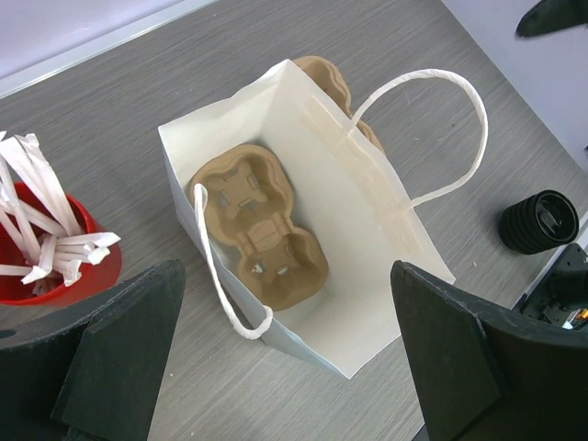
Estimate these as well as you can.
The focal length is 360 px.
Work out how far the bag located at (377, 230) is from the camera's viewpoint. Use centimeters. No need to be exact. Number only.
33

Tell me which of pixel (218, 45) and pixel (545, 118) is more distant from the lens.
pixel (545, 118)

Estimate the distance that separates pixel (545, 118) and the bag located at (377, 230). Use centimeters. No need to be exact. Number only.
65

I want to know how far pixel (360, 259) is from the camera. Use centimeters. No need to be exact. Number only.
38

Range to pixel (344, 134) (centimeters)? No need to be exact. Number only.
28

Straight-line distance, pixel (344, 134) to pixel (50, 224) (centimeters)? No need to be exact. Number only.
30

